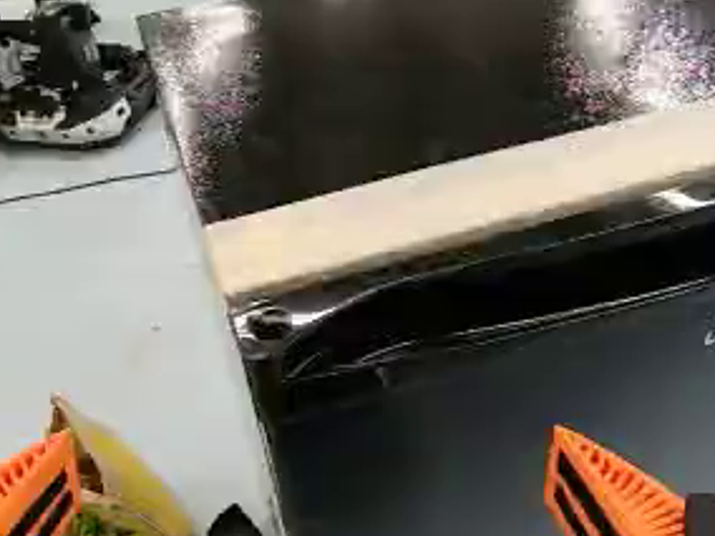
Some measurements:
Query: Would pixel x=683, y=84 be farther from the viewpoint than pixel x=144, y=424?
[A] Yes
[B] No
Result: B
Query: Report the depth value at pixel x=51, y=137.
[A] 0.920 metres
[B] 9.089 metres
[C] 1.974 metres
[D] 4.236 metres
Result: C
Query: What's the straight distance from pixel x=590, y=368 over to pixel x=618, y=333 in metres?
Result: 0.019 metres.
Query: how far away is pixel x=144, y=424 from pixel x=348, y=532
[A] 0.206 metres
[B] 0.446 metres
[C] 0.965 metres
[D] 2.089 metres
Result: C
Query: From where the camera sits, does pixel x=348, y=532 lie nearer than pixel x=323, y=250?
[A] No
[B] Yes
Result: A
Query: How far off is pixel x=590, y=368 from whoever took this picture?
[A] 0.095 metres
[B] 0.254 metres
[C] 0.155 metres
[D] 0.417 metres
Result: B
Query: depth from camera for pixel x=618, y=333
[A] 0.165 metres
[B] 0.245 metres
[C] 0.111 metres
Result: B
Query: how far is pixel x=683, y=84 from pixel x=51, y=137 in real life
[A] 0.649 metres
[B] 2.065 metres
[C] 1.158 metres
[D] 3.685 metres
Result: B
